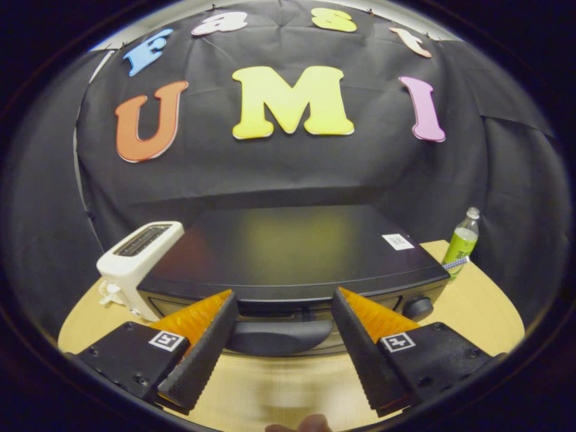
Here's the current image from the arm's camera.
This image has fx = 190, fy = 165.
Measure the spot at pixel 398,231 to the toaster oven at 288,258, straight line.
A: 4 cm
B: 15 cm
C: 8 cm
B
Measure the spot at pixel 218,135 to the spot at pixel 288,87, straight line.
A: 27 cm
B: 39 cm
A
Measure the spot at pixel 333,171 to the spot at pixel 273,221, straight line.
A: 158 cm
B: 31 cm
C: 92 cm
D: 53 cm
B
